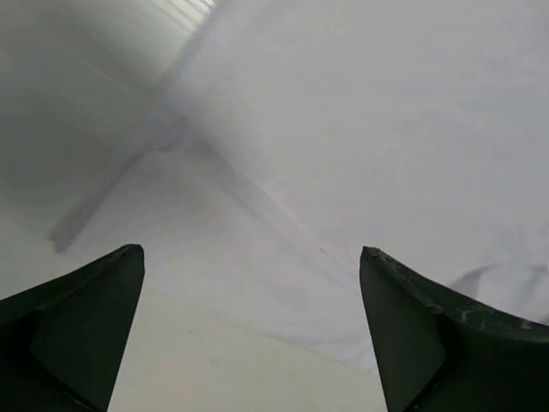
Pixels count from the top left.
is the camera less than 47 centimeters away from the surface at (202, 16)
yes
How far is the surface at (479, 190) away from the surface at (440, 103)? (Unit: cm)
Around 11.3 centimeters.
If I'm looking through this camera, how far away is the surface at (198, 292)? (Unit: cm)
The depth is 28.9 centimeters.
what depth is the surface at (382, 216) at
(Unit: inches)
That's 12.6 inches.
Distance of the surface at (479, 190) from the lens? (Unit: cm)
The surface at (479, 190) sits about 35.1 centimeters away.
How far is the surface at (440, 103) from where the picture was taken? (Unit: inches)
Maybe 11.0 inches.
